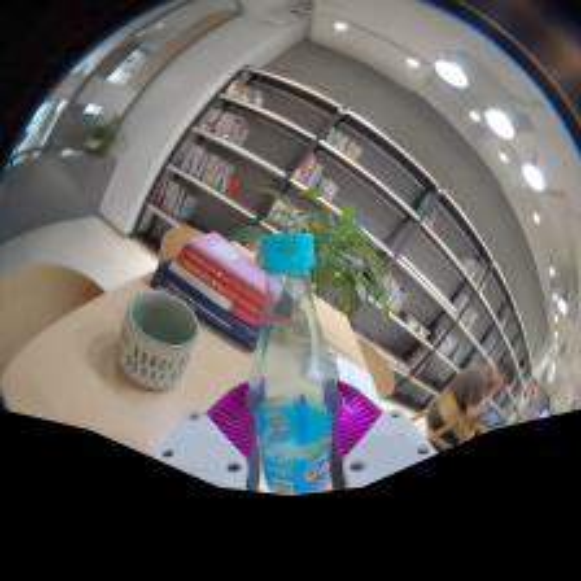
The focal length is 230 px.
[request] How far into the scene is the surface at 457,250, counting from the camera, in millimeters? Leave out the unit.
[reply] 1983
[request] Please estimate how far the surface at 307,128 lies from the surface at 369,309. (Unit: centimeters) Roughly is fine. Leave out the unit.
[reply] 193
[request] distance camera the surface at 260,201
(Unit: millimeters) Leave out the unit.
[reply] 1993
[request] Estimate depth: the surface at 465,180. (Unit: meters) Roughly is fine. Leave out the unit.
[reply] 1.74
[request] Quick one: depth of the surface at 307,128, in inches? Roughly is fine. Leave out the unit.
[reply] 68
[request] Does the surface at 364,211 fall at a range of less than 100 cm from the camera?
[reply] No
